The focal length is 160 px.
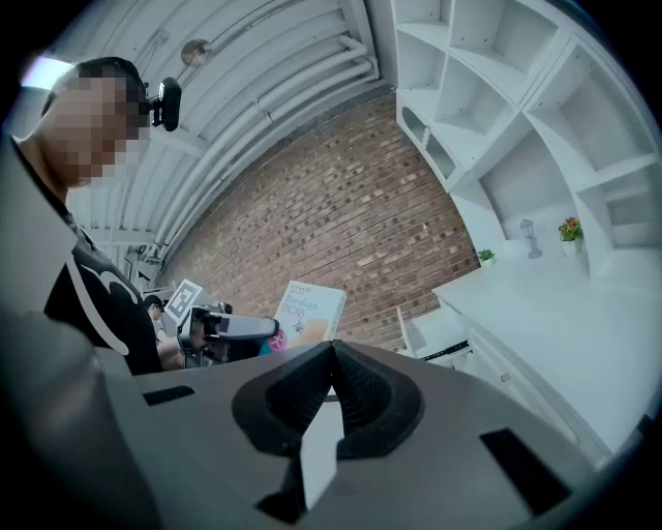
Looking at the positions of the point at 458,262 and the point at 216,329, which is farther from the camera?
the point at 458,262

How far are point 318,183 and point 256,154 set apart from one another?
2.873 feet

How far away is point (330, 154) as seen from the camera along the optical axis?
3.784ft

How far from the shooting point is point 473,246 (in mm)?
863

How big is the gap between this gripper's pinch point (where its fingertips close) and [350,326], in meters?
1.14

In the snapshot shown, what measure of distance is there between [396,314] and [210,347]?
1102mm

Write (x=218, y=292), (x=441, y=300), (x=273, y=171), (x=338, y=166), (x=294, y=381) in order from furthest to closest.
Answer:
(x=218, y=292)
(x=273, y=171)
(x=338, y=166)
(x=441, y=300)
(x=294, y=381)

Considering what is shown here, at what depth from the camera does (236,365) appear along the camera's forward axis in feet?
0.21

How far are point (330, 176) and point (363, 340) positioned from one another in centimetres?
130.9

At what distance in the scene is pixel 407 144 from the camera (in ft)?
3.16

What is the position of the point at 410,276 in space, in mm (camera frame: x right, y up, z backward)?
(534, -93, -1010)

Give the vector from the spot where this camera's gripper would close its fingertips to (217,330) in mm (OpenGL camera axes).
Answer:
(-148, -38, -69)

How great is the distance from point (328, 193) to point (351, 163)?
302 millimetres

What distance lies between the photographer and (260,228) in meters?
1.38

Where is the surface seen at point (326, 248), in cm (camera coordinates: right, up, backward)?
(-4.6, 11.0, -119.0)

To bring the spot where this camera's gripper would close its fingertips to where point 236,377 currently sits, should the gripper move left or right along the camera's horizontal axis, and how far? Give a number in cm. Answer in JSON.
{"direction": "left", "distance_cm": 3.6}

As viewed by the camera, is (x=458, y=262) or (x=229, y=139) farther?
(x=229, y=139)

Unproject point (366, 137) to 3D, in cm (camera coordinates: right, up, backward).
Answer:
(27.8, 102.4, -105.6)

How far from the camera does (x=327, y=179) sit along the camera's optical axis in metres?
1.17

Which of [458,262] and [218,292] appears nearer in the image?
[458,262]

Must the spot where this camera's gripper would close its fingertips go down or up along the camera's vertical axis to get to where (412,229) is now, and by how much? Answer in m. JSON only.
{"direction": "up", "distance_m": 0.287}

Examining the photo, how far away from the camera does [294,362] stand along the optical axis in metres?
0.08

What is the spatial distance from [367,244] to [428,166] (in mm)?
750

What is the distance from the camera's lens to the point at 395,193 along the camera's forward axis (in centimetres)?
101.8

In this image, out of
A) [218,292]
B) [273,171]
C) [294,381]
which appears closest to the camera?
[294,381]

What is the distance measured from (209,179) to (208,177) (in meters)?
0.03

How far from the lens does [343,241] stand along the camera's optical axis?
3.759 feet
